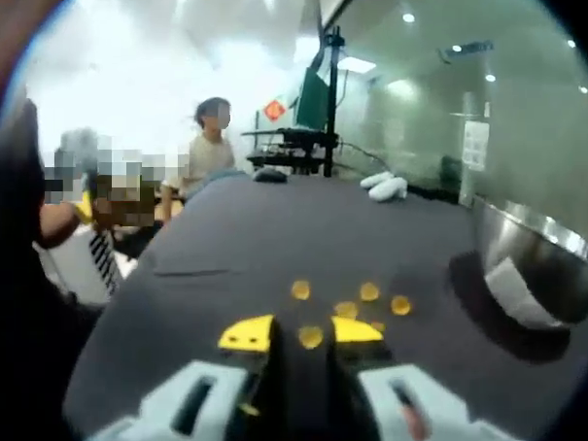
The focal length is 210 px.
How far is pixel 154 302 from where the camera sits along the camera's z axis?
0.126 meters

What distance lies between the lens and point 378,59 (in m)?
0.781

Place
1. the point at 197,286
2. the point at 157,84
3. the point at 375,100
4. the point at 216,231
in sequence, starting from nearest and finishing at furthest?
the point at 197,286
the point at 216,231
the point at 375,100
the point at 157,84

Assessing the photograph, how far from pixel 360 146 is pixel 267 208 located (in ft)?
3.329

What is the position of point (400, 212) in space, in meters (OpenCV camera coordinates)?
(0.216, -0.018, 0.373)

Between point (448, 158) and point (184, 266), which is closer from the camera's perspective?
point (184, 266)

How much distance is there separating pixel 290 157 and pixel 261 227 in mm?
1558

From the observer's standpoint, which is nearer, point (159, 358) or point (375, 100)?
point (159, 358)

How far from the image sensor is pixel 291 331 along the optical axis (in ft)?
0.384

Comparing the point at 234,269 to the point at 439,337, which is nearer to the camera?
the point at 439,337

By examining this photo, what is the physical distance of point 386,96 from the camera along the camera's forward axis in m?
0.807

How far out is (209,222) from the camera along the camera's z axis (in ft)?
0.913

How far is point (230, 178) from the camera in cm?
62.6

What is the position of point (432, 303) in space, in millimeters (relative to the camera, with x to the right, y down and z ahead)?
(116, 70, 132)

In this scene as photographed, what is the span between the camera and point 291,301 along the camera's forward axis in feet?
0.472

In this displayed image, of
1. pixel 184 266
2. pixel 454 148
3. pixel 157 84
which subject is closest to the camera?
pixel 184 266

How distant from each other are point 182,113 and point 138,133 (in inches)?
31.25

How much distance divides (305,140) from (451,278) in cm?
78.3

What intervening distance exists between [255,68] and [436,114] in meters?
3.278

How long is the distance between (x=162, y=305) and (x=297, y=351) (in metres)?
0.107

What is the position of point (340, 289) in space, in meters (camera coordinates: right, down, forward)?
(0.038, 0.057, 0.157)

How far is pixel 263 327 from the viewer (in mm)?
90

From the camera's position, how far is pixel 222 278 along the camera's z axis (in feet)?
0.541
